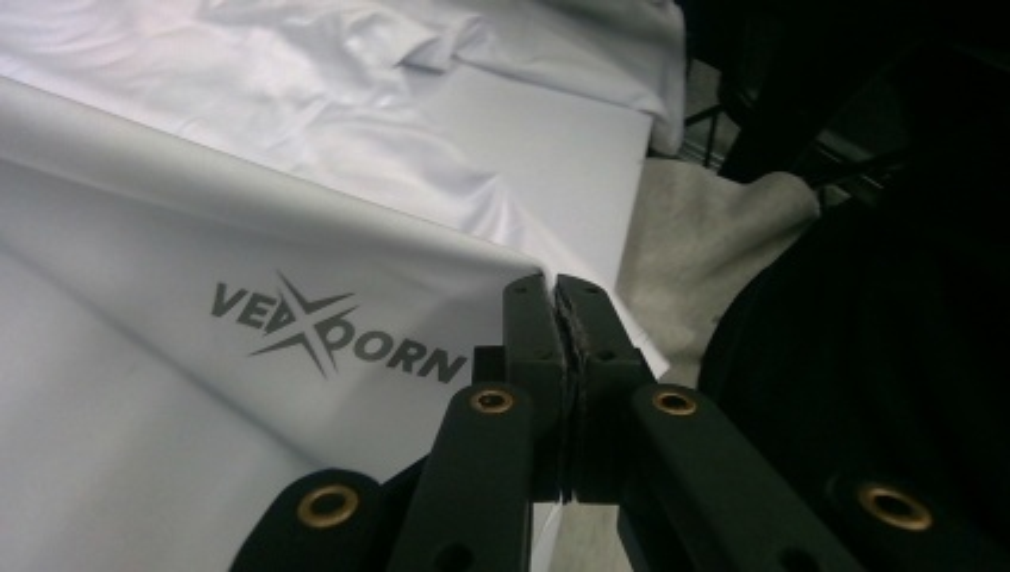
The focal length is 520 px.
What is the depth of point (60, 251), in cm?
13.1
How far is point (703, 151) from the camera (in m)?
1.345
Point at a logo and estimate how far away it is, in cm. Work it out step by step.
Position in the image: (303, 325)
Endpoints: (212, 302), (461, 368)
Span in pixels = √((461 − 212)² + (368 − 302)²) = 258 px
True span ≈ 6.7 cm
Depth = focal length × true span / span in pixels = 520 × 6.7 / 258 = 13.5 cm
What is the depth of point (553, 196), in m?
0.226
